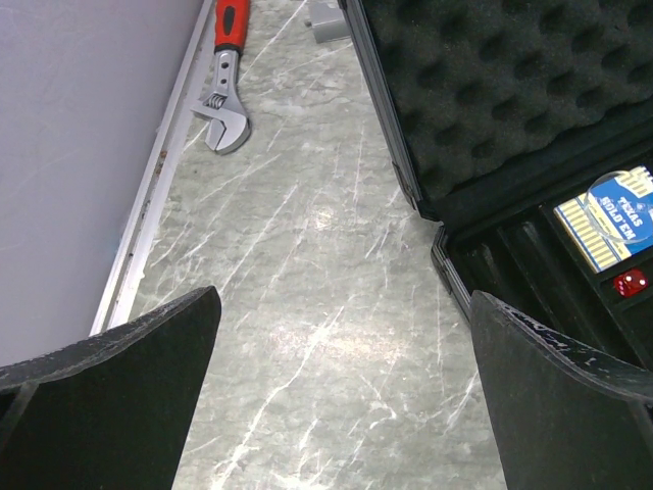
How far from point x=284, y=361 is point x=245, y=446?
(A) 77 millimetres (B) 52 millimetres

(A)

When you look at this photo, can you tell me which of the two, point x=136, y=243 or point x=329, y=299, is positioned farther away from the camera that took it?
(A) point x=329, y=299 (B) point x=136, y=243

(B)

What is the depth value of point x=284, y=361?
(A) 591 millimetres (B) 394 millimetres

(B)

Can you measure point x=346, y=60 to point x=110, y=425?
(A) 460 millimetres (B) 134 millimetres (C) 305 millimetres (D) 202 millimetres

(A)

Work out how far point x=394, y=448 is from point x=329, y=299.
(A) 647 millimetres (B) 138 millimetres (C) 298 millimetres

(B)

